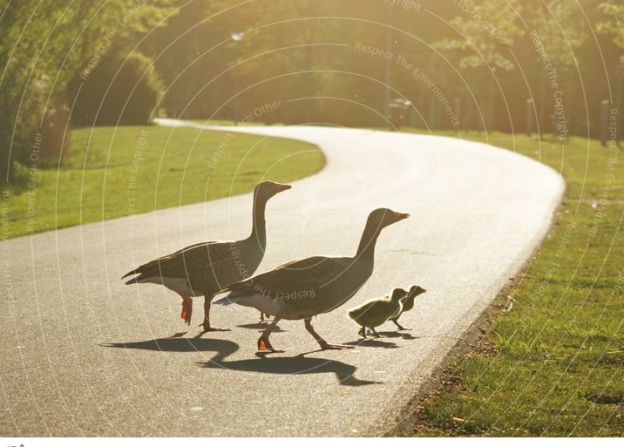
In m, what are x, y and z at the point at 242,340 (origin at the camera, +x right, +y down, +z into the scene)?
(-0.69, 1.17, 10.58)

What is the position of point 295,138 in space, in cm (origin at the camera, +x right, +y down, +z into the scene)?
(-87, -433, 5422)

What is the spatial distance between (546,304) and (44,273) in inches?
278

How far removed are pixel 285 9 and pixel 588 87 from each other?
1032 inches

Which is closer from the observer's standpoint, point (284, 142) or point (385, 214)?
point (385, 214)

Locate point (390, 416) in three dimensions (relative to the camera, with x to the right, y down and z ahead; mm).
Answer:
(572, 1397, 7672)

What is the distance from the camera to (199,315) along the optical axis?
1200cm

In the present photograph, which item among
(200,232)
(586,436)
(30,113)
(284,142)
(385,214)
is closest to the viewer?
(586,436)

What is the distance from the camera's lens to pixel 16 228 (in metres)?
21.7

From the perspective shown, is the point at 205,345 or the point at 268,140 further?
the point at 268,140

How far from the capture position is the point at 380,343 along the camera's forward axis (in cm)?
1070

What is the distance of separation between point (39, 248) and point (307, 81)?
51754 millimetres

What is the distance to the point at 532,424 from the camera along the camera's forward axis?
7.62 m

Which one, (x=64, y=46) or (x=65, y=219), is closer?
(x=65, y=219)

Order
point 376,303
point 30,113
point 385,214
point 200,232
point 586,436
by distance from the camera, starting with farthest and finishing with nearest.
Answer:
point 30,113, point 200,232, point 376,303, point 385,214, point 586,436

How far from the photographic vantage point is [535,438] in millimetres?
7225

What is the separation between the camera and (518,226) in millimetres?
22495

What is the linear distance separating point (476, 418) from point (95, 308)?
590cm

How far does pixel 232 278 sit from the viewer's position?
9917 millimetres

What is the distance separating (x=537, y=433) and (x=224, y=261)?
11.8ft

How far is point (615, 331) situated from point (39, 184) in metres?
24.5

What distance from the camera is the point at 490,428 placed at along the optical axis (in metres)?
7.52

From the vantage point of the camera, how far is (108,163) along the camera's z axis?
141ft
